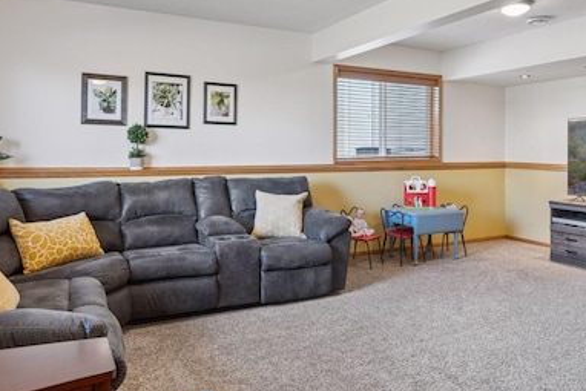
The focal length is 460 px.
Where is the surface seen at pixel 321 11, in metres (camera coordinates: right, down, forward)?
(0.26, -1.69, 4.10)

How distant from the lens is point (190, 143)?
15.0ft

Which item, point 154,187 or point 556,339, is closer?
point 556,339

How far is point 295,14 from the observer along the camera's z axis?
4.24m

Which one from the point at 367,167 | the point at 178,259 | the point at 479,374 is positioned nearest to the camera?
the point at 479,374

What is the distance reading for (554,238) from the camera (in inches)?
203

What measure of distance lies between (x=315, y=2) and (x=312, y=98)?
4.65 ft

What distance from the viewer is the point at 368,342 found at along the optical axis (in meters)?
3.09

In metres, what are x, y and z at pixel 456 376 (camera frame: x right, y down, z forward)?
(0.90, 0.98, 2.63)

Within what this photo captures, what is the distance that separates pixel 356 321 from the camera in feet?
11.4

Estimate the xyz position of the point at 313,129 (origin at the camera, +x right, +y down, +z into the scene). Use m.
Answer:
(0.24, -0.75, 5.17)

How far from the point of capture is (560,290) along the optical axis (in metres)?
4.12

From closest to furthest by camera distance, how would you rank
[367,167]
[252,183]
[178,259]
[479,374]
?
[479,374], [178,259], [252,183], [367,167]

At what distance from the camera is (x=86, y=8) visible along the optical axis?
4.08 m

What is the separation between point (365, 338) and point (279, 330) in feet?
1.96

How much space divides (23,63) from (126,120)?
0.92 m

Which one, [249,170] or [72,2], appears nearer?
[72,2]

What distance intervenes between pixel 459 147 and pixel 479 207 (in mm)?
882

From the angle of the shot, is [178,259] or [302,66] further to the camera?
[302,66]

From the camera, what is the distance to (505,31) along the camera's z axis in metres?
4.64

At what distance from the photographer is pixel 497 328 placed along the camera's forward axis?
328 cm

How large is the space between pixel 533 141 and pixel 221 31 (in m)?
4.29

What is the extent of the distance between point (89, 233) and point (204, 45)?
2.14 m
